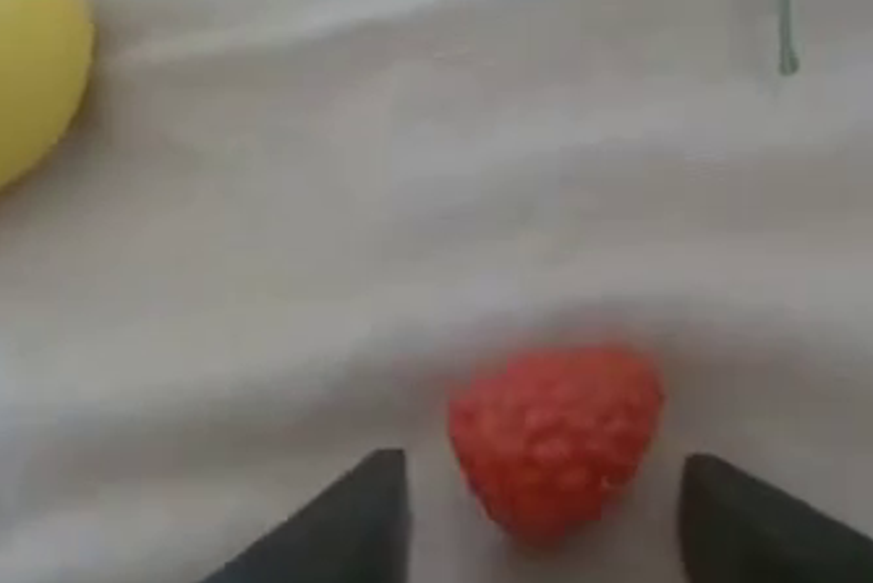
Seen from the hand camera, aiming at the small red bumpy toy raspberry at column 555, row 416 calls for a shift up.
